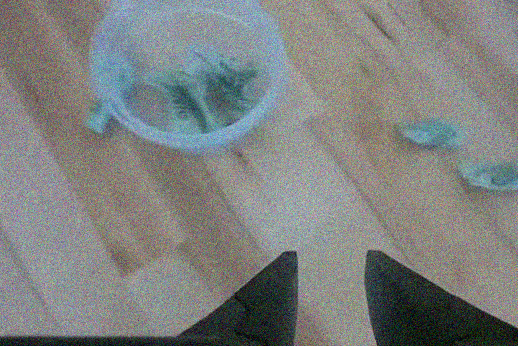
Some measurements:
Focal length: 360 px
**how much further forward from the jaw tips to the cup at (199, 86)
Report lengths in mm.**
The cup at (199, 86): 151 millimetres.

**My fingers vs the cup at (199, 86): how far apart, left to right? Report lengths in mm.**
Something like 76 millimetres left.

